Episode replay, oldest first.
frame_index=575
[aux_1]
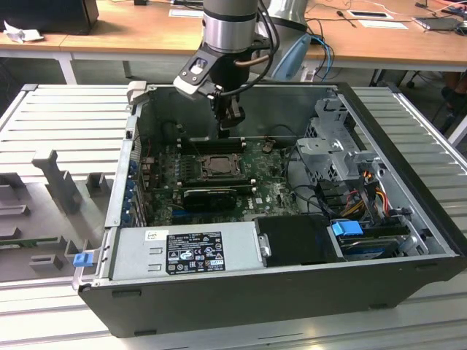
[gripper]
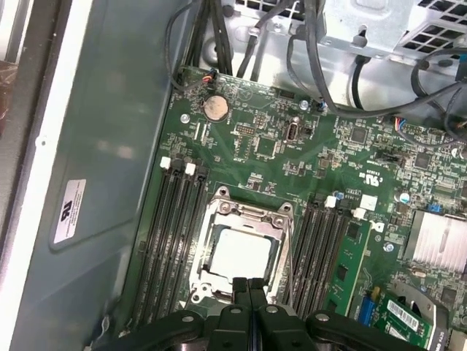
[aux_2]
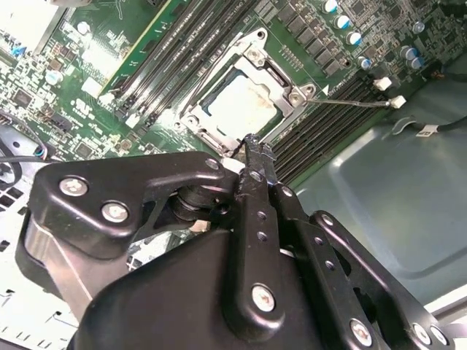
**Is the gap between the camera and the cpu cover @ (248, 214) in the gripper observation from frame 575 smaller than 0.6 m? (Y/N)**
Y

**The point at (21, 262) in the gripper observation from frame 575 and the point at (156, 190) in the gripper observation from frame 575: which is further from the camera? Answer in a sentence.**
Looking at the point at (21, 262) in the gripper observation from frame 575 and the point at (156, 190) in the gripper observation from frame 575, the one further back is the point at (156, 190) in the gripper observation from frame 575.

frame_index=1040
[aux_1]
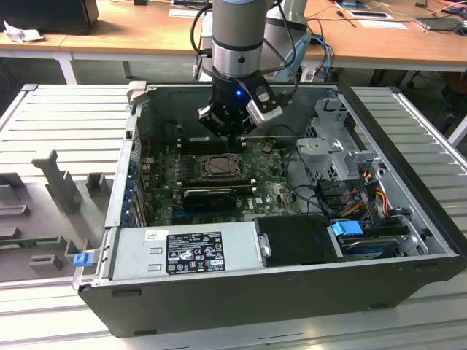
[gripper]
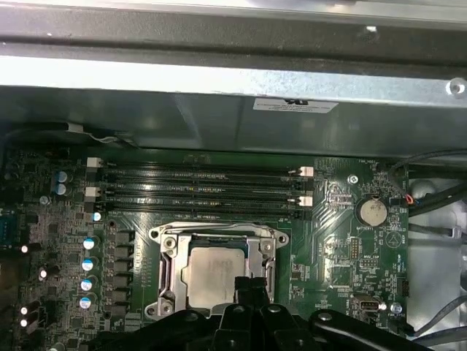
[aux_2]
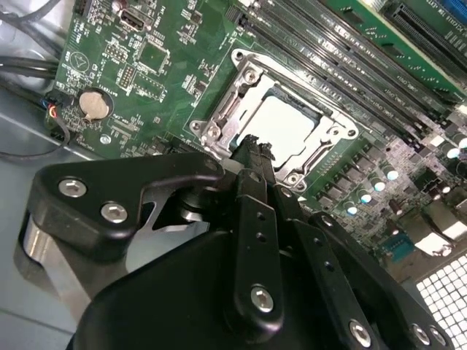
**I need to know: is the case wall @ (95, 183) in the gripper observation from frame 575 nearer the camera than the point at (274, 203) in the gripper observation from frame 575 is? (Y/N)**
Y

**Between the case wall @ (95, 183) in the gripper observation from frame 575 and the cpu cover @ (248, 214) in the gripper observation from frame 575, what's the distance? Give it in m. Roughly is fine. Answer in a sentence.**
From the case wall @ (95, 183) in the gripper observation from frame 575 to the cpu cover @ (248, 214) in the gripper observation from frame 575 it is 0.12 m.

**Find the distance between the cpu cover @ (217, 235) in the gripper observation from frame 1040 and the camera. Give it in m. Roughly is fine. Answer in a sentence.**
Relative to the camera, the cpu cover @ (217, 235) in the gripper observation from frame 1040 sits at a depth of 0.21 m.

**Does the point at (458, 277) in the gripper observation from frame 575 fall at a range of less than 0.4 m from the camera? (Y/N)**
Y

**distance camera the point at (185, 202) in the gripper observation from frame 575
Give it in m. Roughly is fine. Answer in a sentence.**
Along the camera's viewing axis, the point at (185, 202) in the gripper observation from frame 575 is 0.24 m out.

